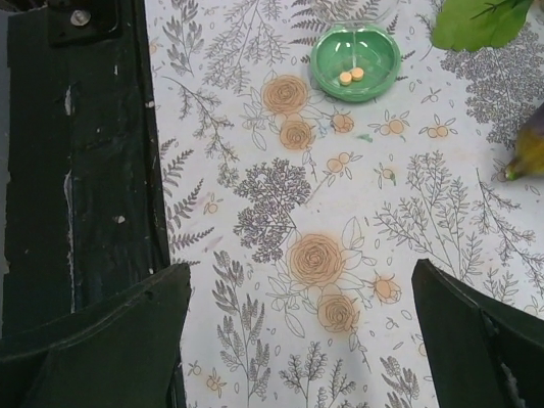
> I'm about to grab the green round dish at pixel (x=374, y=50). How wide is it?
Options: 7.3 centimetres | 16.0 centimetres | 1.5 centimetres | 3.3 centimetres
7.3 centimetres
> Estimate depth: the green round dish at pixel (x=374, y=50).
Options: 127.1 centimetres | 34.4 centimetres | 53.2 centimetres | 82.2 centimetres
34.4 centimetres
